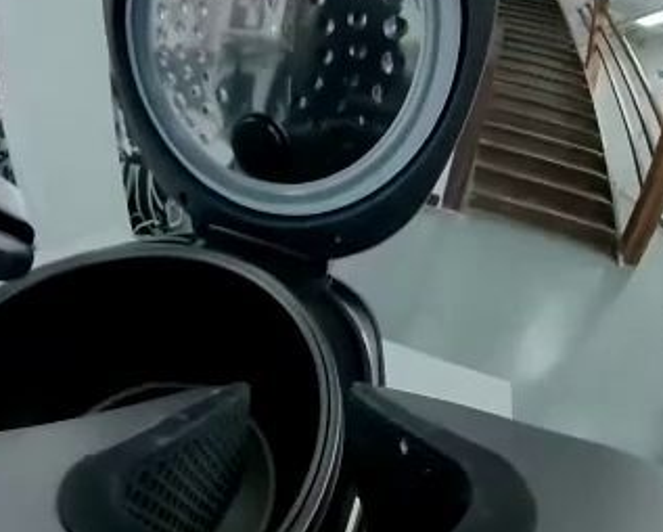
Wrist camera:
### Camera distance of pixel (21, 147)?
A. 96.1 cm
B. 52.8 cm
B

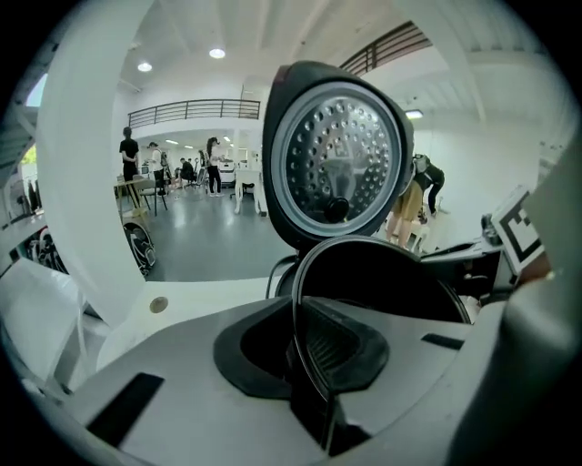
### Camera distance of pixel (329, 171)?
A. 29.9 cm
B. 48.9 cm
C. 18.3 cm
C

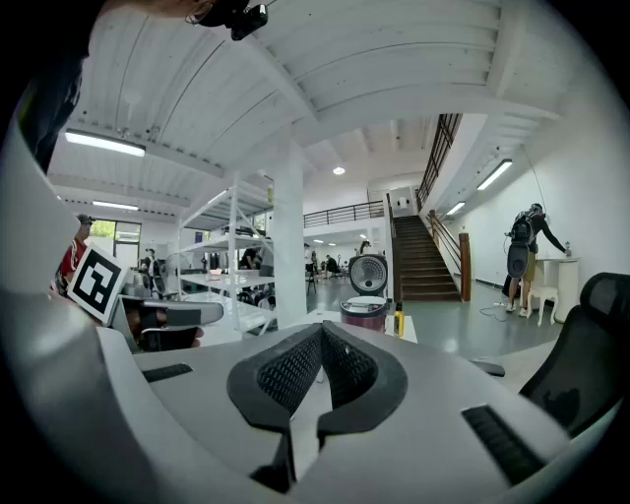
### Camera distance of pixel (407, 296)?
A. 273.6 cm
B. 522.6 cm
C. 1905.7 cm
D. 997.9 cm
A

